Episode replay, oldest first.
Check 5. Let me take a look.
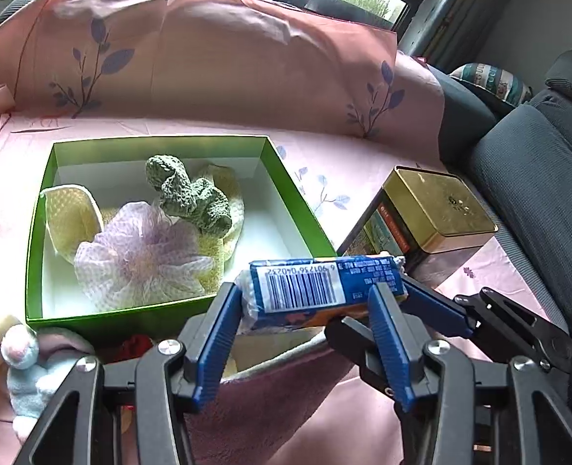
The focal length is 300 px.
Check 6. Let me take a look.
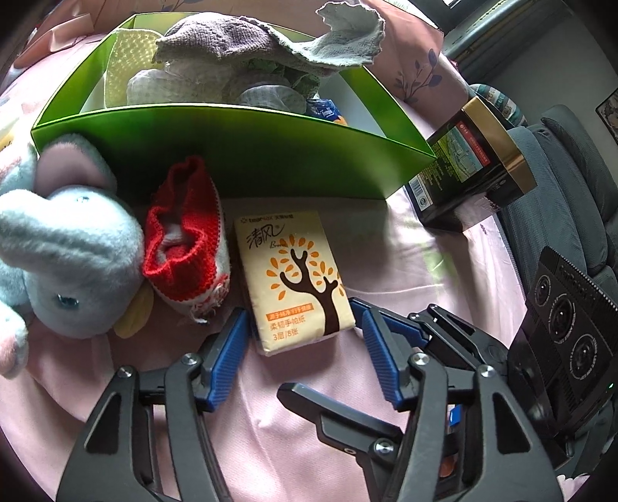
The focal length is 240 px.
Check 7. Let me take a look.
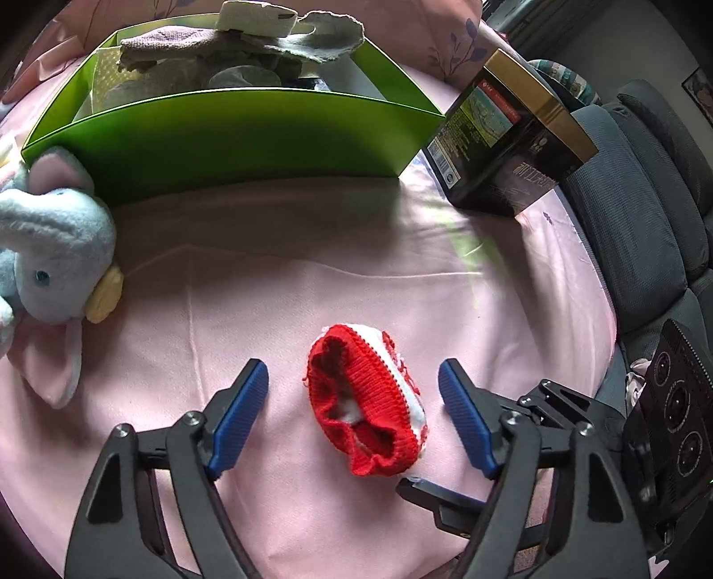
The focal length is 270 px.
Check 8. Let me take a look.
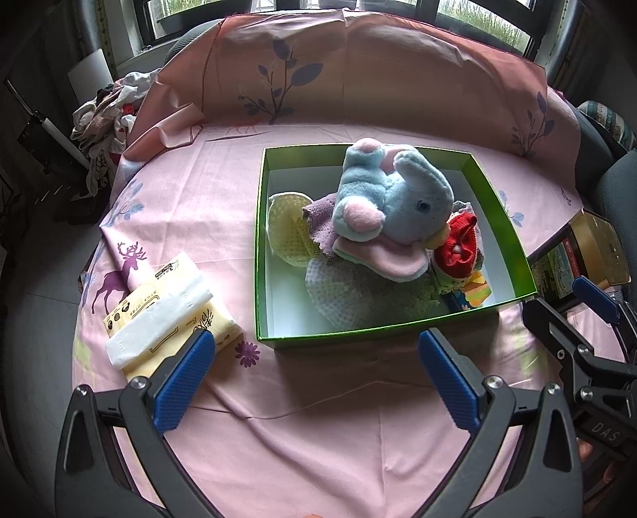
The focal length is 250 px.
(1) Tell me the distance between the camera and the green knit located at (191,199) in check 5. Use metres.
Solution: Around 0.24 m.
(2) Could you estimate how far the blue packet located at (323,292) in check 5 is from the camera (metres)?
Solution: The depth is 0.12 m.
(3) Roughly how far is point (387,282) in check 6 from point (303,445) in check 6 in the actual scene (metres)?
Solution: Looks like 0.13 m.
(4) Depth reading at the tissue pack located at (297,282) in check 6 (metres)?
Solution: Roughly 0.12 m from the viewpoint.
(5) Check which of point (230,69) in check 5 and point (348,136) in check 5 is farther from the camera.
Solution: Point (348,136) in check 5, I'd say.
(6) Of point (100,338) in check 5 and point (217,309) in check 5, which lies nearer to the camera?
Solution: It looks like point (217,309) in check 5 is nearer.
